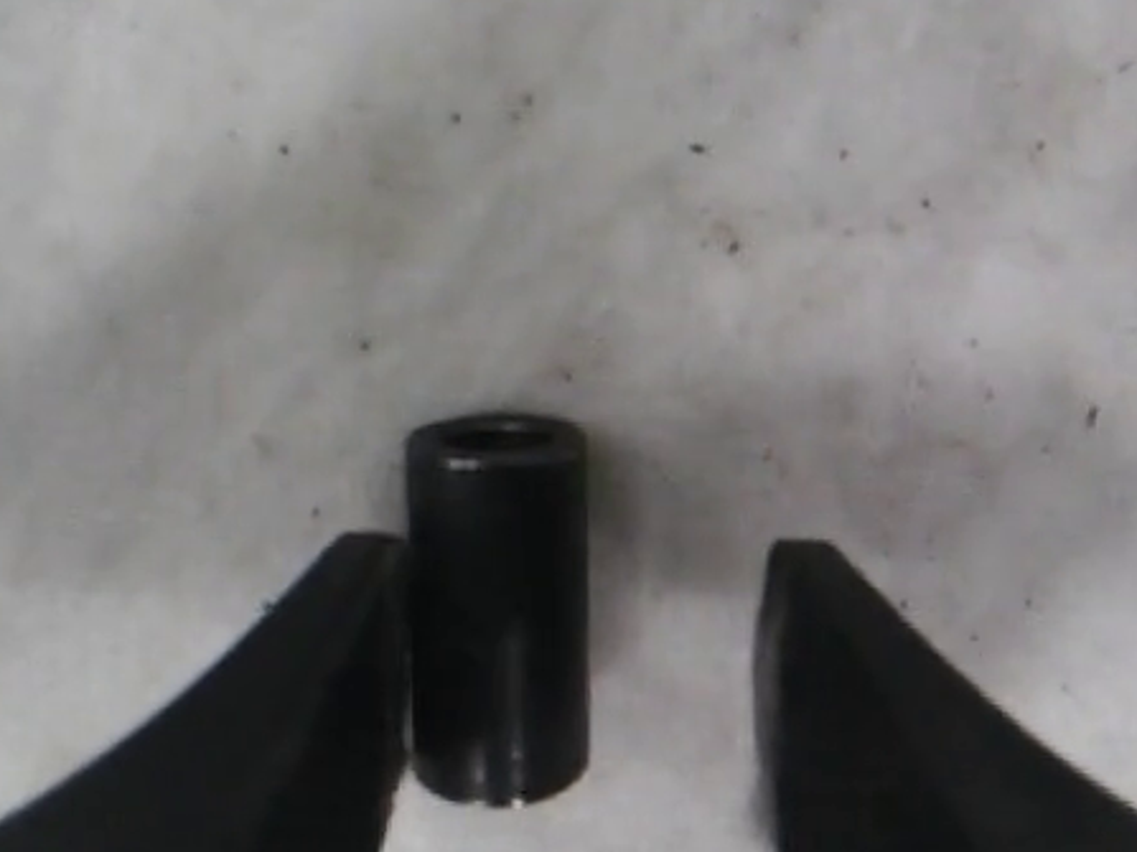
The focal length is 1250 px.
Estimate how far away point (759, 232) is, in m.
0.128
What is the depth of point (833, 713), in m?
0.094
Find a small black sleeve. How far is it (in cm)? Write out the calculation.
Position in the image: (499, 609)
Edges: (497, 413), (497, 807)
Size in the image = 807 - 413 = 394 px
True size: about 3.6 cm
Distance = focal length * true size / size in the image = 1250 * 3.6 / 394 = 11.4 cm
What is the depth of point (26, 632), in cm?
12.3
